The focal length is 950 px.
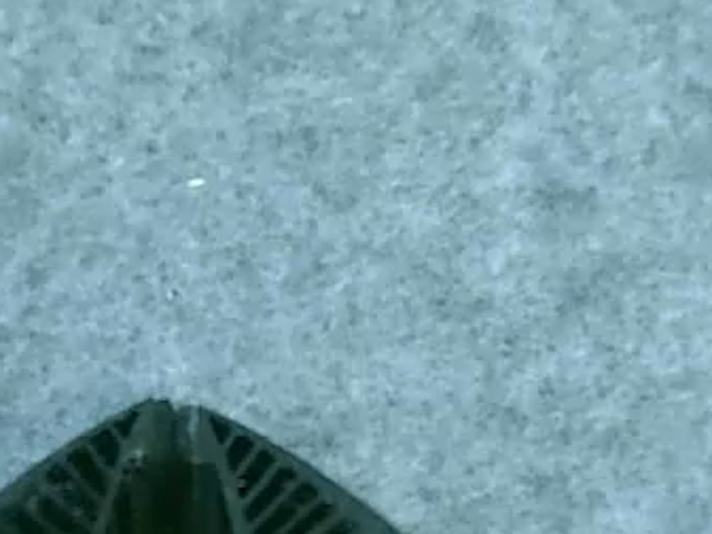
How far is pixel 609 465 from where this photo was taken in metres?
0.141

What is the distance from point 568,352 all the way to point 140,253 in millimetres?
62

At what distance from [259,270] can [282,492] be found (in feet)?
0.122

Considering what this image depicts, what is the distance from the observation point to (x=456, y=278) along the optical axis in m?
0.135

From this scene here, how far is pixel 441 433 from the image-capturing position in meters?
0.136

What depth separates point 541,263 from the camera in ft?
0.452

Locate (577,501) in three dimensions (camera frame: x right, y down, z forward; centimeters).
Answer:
(3.1, 3.3, 14.1)

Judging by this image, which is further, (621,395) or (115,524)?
(621,395)

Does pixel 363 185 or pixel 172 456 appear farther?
pixel 363 185

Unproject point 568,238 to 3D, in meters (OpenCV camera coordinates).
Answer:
(0.030, -0.004, 0.139)

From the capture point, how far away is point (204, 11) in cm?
12.5

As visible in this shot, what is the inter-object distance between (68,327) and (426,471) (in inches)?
2.09

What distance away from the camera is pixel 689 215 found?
0.142 metres

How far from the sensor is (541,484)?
0.457 ft

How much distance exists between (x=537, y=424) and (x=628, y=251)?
0.091ft

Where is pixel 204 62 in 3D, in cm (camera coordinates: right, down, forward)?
(-2.0, -2.7, 12.5)

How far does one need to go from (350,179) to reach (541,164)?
0.027 metres

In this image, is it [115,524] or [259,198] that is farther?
[259,198]

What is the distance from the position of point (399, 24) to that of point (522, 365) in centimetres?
5.0

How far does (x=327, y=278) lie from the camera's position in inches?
5.16

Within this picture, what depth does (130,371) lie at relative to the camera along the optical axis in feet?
0.411
